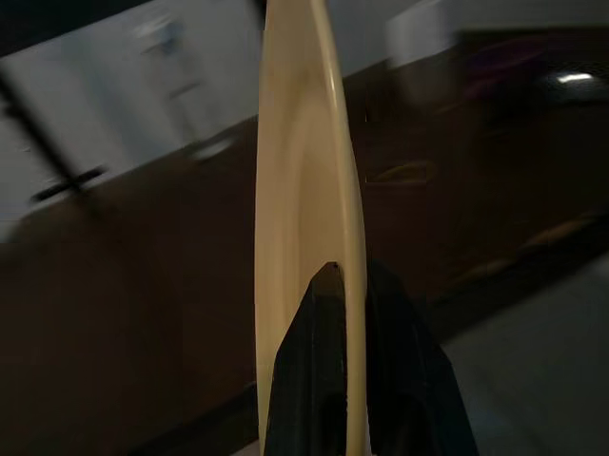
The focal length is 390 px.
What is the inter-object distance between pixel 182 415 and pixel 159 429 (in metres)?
0.017

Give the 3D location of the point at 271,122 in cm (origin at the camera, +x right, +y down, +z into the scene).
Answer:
(-1.7, -5.0, 19.2)

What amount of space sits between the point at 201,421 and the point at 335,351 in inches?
8.46

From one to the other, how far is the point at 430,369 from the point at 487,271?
226 mm

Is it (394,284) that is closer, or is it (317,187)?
(394,284)

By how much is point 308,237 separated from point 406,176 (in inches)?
9.90

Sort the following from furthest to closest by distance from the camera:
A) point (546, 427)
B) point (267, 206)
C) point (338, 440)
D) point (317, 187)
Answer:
point (546, 427)
point (267, 206)
point (317, 187)
point (338, 440)

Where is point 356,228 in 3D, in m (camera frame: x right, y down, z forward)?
(0.010, 0.001, 0.073)

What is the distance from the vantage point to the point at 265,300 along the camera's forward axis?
218mm

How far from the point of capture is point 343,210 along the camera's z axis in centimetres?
7.3

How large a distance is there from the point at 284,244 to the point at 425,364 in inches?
5.72

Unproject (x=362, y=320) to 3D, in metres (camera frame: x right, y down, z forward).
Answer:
(0.011, 0.018, 0.072)

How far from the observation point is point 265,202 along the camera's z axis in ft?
0.718

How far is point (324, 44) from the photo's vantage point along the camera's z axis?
0.080 metres

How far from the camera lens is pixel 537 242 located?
268mm

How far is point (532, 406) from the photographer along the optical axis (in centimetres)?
85.9

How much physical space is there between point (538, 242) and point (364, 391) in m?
0.252

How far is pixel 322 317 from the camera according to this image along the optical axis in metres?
0.075

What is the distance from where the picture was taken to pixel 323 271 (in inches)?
3.60

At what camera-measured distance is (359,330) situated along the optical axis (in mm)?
71

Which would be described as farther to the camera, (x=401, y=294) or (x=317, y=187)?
(x=317, y=187)

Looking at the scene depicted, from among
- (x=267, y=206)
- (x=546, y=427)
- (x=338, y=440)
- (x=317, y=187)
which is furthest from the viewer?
(x=546, y=427)

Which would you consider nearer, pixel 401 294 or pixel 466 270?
pixel 401 294
